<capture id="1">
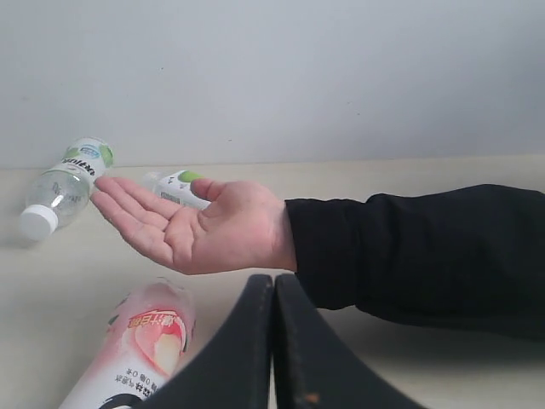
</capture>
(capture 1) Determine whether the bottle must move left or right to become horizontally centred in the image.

right

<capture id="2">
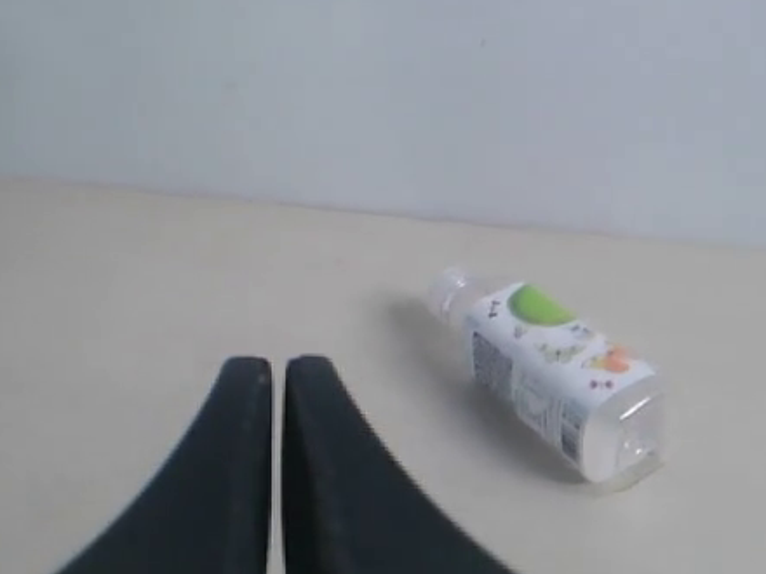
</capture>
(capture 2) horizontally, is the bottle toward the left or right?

right

